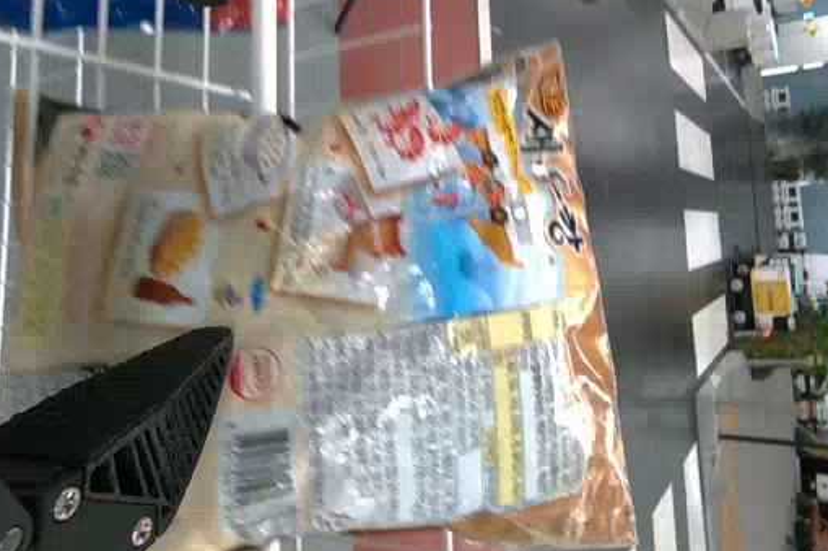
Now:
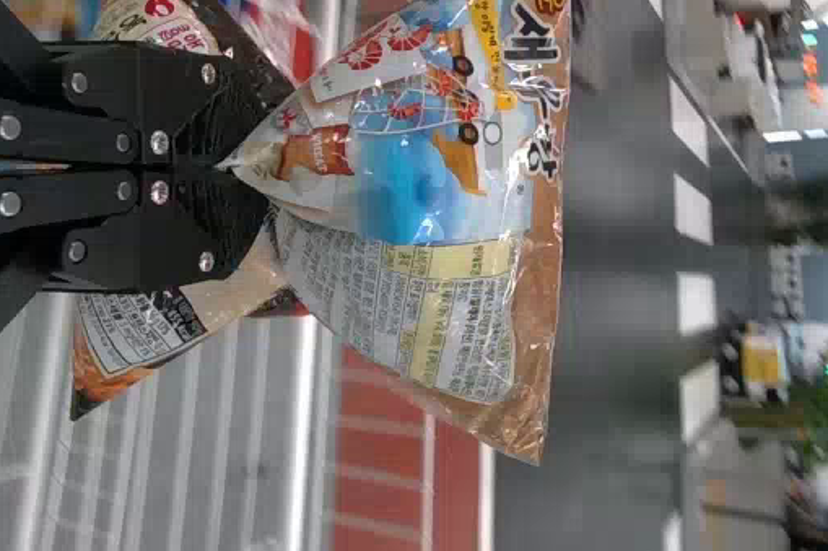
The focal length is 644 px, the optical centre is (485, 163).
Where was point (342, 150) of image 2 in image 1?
moved
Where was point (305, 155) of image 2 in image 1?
moved
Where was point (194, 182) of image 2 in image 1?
moved
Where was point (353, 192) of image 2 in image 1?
moved
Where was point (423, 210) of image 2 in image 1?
moved
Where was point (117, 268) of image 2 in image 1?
out of view
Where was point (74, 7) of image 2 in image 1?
out of view
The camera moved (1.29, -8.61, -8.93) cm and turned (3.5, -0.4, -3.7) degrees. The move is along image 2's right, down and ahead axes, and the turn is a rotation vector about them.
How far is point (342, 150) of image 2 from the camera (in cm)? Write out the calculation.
In image 1: it moved, so can't triangulate
Depth: about 14.4 cm
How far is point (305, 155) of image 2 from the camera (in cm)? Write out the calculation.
In image 1: it moved, so can't triangulate
Depth: about 14.5 cm
